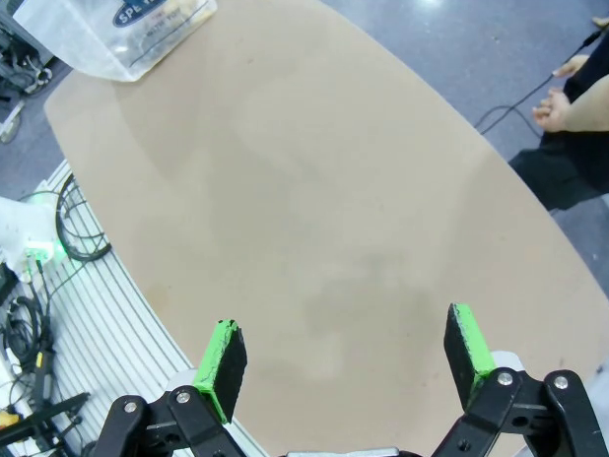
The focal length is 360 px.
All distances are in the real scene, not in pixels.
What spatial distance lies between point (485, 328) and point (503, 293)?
2.51 inches

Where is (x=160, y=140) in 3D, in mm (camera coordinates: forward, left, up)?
(586, 256, 157)

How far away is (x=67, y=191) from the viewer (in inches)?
27.98

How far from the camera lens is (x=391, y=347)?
0.506 m

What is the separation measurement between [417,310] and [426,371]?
98mm

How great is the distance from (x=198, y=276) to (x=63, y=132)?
0.444 metres

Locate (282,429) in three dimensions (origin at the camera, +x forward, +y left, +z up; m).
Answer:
(0.497, 0.035, -0.315)

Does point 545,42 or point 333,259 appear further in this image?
point 545,42

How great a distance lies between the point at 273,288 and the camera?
533 mm

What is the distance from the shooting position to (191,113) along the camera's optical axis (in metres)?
0.589

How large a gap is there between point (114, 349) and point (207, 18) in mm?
708

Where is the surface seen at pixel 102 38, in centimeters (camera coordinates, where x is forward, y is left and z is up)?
(48.1, 34.3, 32.6)

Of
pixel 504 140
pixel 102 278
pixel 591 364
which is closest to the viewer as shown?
pixel 591 364

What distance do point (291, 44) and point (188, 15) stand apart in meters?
0.214

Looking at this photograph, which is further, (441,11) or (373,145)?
(441,11)

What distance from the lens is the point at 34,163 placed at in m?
1.530

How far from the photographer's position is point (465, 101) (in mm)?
1489

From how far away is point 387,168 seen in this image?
0.548 metres

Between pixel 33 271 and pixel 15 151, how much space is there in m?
1.495

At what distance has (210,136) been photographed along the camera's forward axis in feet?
1.900

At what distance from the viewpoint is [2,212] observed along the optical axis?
556 mm

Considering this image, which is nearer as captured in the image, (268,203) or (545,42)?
(268,203)

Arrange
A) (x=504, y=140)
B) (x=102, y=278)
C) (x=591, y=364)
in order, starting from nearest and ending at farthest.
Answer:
(x=591, y=364), (x=102, y=278), (x=504, y=140)
